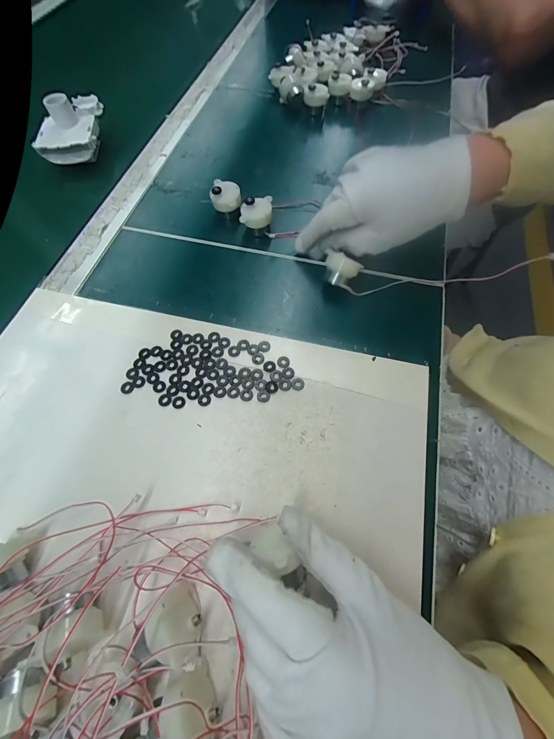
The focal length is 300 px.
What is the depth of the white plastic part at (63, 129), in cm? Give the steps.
Endpoints: (63, 92), (63, 165)
True span ≈ 9.0 cm
Apparent span = 165 − 92 = 73 px
Distance = focal length × true span / apparent span = 300 × 9.0 / 73 = 37.0 cm
